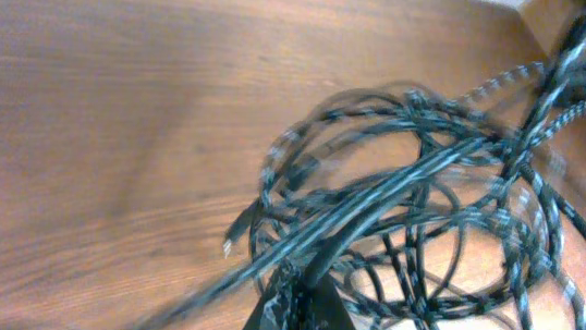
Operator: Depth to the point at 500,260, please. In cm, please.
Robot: 43.1 cm.
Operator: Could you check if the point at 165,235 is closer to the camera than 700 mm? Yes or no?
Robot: Yes.
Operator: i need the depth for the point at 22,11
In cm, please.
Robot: 32.4 cm.
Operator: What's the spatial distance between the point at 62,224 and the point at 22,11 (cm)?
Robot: 20.6 cm.
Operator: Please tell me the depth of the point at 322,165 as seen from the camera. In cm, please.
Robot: 38.6 cm.
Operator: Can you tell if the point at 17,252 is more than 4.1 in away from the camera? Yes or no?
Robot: Yes.
